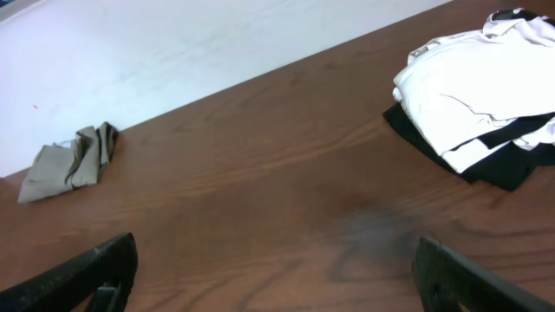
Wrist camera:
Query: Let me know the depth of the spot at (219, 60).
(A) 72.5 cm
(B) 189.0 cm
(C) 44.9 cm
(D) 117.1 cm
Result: A
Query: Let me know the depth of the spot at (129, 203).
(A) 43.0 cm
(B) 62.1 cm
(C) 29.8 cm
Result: B
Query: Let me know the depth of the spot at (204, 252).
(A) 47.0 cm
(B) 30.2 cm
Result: A
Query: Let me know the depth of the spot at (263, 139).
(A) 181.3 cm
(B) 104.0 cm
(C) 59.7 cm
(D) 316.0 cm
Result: C
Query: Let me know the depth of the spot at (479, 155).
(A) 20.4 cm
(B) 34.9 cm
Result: B
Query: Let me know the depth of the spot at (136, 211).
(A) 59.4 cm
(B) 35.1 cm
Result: A
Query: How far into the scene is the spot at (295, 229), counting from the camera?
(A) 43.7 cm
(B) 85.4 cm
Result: A
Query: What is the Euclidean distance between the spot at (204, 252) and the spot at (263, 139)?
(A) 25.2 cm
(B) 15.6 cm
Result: A
